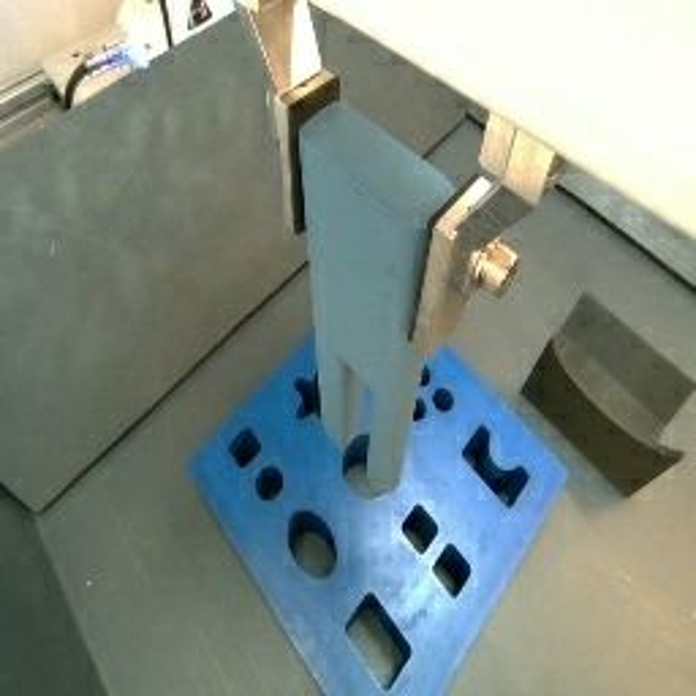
Prompt: Which one is more distant from the lens: the spot at (613, 395) or pixel (180, 346)?
Response: pixel (180, 346)

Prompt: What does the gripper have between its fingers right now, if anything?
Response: It's holding a grey-blue piece with two long prongs pointing down.

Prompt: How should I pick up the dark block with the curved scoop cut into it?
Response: Grip it across two opposite flat sides, not on the curved face, so it doesn't slip.

Prompt: Let me know the depth of the blue block at (368, 558). (Unit: metres) A rough figure will do. Digits only.
Response: 0.33

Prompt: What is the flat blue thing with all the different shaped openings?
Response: A board with shaped holes

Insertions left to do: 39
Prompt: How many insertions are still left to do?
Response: 39 insertions

